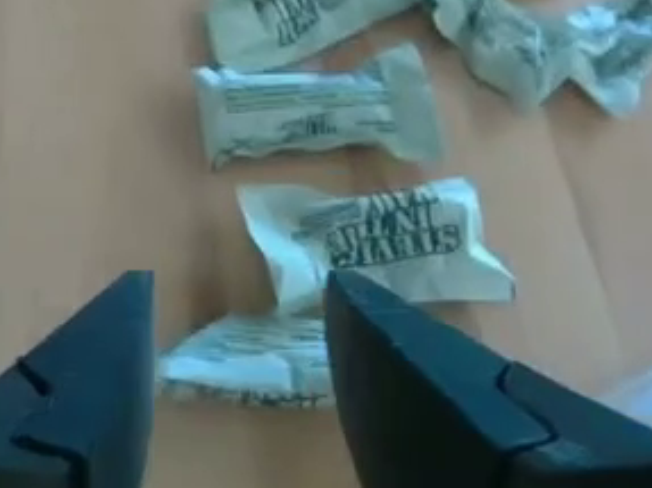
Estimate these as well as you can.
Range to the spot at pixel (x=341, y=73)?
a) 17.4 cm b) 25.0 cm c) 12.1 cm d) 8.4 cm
a
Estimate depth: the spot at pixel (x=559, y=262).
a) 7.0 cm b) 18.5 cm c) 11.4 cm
b
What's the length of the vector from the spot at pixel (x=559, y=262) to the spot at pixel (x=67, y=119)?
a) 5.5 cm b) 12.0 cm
b
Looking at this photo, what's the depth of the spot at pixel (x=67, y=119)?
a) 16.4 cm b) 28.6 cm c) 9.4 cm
a
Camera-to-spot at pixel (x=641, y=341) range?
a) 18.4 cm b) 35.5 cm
a
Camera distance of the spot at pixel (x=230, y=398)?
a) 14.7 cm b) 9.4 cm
a
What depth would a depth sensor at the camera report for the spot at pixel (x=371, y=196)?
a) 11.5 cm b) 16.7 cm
b
